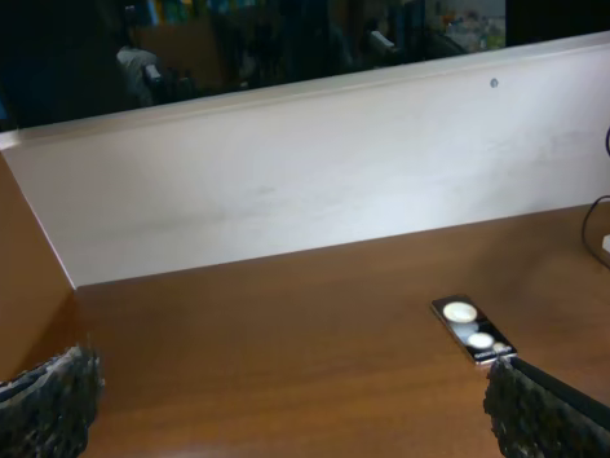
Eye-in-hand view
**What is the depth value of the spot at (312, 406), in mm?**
about 614 millimeters

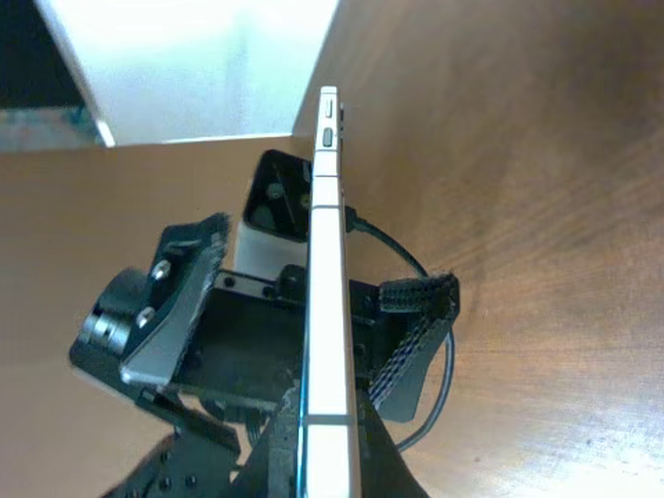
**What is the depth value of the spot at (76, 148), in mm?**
about 882 millimeters

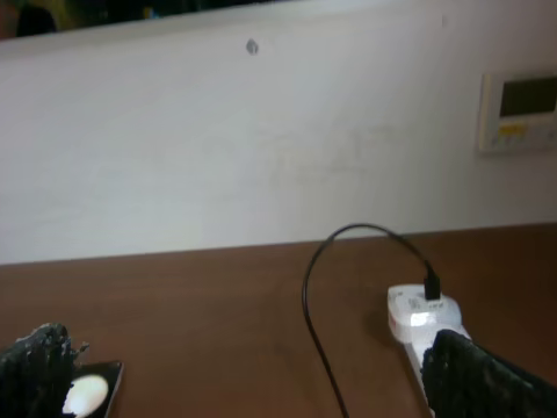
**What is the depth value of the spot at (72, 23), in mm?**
about 570 millimeters

